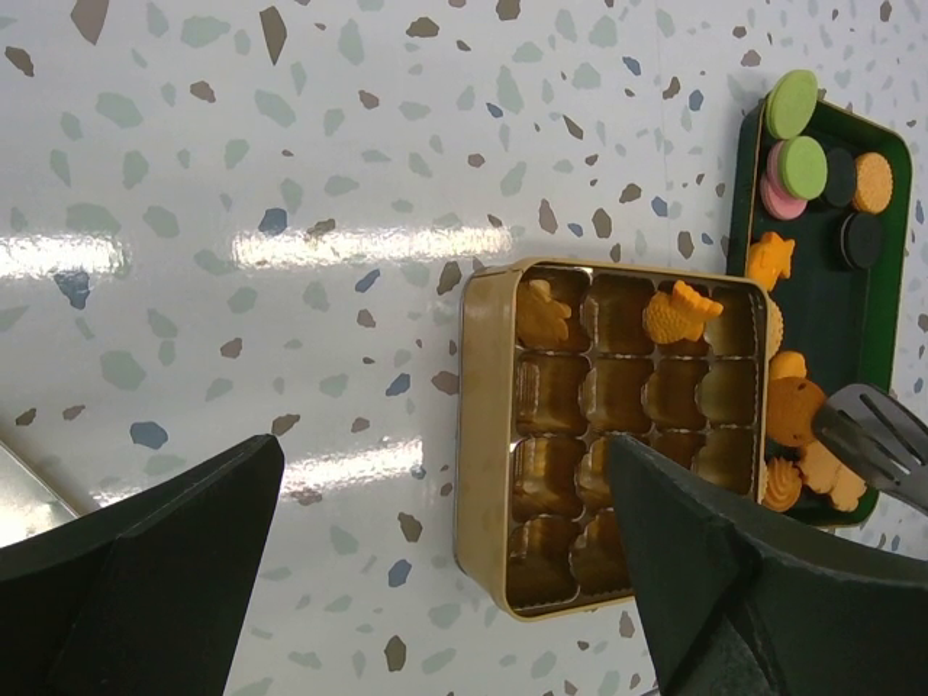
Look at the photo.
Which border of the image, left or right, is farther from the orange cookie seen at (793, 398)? left
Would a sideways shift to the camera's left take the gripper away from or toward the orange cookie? away from
